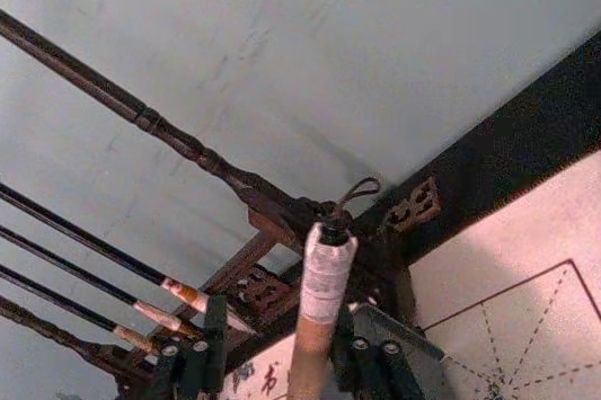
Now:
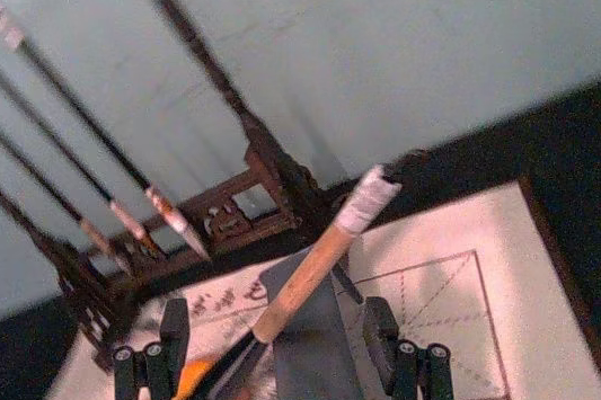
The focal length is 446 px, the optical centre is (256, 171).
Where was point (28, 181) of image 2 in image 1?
[78, 281]
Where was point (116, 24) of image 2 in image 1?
[91, 108]
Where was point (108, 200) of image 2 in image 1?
[132, 302]
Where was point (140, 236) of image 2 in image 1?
[176, 328]
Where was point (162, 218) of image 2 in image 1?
[189, 305]
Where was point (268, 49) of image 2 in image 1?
[250, 79]
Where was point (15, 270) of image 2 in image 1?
hidden
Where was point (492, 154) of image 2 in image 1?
[556, 115]
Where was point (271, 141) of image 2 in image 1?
[271, 193]
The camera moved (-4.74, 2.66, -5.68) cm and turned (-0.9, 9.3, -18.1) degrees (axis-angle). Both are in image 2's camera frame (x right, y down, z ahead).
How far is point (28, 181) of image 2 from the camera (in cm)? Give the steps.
In image 1: (78, 281)
Lens distortion: small
Corrected for the turn = (78, 281) rotated by (0.9, -9.3, 18.1) degrees = (-38, 205)
Shift in x = -38 - 28 = -66 px
Pixels from centre = -38 - 256 = -294 px
Depth = (focal length * move right - pixels from centre * move ahead) / shift = (446 * (-4.74) - (-294) * (-5.68)) / (-66) = (-2114.04 - 1669.92) / (-66) = -3783.96 / (-66) = 57.3 cm
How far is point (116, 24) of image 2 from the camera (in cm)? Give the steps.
In image 1: (91, 108)
Lens distortion: small
Corrected for the turn = (91, 108) rotated by (0.9, -9.3, 18.1) degrees = (35, 32)
Shift in x = 35 - 116 = -81 px
Pixels from centre = 35 - 256 = -221 px
Depth = (focal length * move right - pixels from centre * move ahead) / shift = (446 * (-4.74) - (-221) * (-5.68)) / (-81) = (-2114.04 - 1255.28) / (-81) = -3369.32 / (-81) = 41.6 cm
